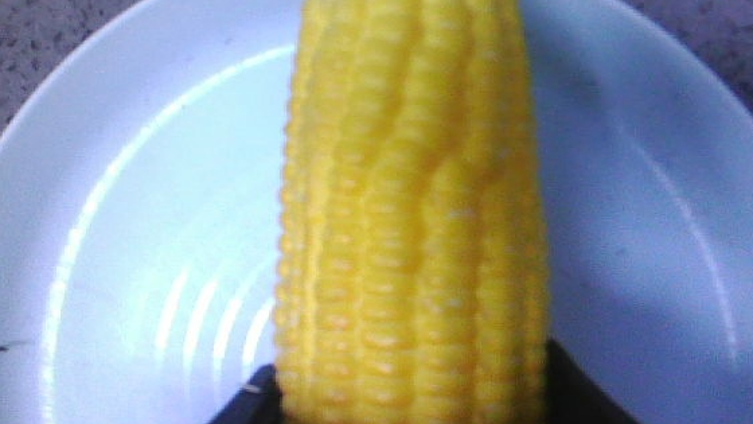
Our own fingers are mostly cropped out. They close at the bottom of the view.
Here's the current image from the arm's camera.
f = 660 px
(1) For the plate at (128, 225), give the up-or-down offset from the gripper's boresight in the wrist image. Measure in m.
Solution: up: 0.018
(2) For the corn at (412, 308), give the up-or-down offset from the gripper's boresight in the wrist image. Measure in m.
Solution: up: 0.026
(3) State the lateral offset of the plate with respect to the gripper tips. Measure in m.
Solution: left: 0.067
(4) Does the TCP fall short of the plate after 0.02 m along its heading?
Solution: Yes.
